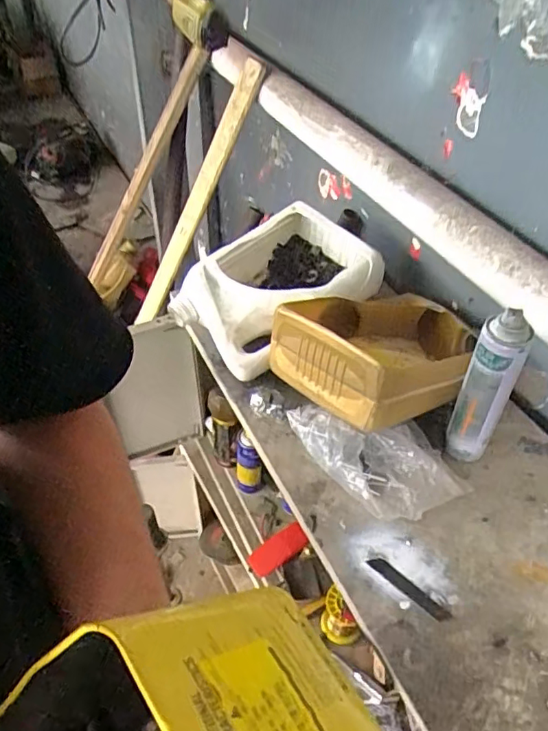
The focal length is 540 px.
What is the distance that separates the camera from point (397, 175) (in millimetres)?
782

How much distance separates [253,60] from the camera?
0.991 meters

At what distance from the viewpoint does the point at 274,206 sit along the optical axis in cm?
133.3

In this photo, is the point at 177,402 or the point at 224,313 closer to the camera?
the point at 224,313

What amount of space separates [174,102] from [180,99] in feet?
0.063

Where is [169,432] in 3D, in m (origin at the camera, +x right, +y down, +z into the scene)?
(-0.225, 0.145, 1.170)

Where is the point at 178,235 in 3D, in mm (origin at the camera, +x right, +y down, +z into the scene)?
(-214, -293, 1220)

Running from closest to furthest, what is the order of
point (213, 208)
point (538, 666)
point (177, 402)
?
point (538, 666)
point (177, 402)
point (213, 208)

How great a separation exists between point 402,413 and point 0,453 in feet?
1.452

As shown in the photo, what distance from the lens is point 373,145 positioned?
31.96 inches

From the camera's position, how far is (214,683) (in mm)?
164

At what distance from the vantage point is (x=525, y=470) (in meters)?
0.694

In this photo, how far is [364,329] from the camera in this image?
816 mm

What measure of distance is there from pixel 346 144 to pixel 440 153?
0.144 meters

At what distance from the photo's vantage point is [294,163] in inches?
44.98

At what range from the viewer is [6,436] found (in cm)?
35.6

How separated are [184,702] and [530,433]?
69.5 centimetres

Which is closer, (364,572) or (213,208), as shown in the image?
(364,572)

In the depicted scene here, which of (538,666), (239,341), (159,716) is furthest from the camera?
(239,341)

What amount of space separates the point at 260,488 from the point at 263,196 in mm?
731

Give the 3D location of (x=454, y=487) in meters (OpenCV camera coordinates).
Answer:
(0.214, 0.145, 0.643)

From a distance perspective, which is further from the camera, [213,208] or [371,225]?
[213,208]

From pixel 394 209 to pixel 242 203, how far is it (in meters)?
0.758
